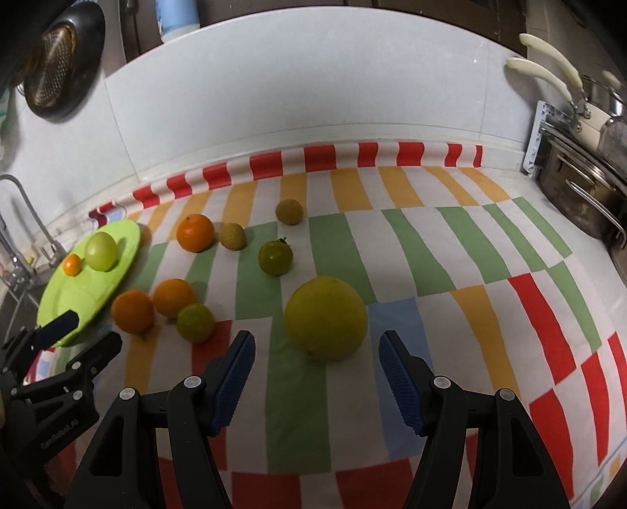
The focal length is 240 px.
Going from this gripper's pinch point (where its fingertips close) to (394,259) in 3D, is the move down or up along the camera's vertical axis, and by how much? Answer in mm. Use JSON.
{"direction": "up", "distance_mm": 45}

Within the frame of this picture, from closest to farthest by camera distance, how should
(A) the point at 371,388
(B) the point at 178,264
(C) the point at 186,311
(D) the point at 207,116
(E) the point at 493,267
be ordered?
(A) the point at 371,388
(C) the point at 186,311
(E) the point at 493,267
(B) the point at 178,264
(D) the point at 207,116

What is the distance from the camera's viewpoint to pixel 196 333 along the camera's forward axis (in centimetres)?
15.0

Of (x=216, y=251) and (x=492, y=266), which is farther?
(x=216, y=251)

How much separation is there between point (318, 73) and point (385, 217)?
0.693 feet

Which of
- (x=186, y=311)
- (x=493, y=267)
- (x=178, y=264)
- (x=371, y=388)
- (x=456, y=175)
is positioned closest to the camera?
(x=371, y=388)

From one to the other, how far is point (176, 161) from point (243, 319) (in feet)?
0.945

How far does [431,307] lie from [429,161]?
26.1 centimetres

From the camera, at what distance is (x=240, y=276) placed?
20.3 cm

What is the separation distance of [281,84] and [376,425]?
1.193ft

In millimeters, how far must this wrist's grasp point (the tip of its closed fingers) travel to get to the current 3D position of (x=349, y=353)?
20

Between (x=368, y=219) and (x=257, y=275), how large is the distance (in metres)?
0.123

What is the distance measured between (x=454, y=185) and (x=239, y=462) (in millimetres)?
374

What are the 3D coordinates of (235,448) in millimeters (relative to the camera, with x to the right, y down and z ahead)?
(-49, 108, 110)

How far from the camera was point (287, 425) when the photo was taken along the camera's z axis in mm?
120

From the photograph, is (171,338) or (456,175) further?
(456,175)

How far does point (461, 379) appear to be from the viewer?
125 millimetres

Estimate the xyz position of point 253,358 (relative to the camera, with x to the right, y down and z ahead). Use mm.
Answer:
(-30, 43, 107)

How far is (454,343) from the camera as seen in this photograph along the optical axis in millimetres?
144

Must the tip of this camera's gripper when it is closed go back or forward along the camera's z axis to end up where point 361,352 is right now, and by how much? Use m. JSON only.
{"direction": "forward", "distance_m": 0.020}

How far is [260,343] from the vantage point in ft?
0.520

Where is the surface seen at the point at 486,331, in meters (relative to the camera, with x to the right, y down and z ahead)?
(0.127, 0.047, 0.145)

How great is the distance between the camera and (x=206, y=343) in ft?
0.526

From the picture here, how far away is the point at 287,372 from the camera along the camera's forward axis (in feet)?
0.473

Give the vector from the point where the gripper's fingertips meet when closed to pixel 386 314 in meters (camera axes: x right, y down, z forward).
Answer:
(0.048, -0.004, 0.037)

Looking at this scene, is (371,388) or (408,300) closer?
(371,388)

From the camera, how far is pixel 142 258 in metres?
0.235
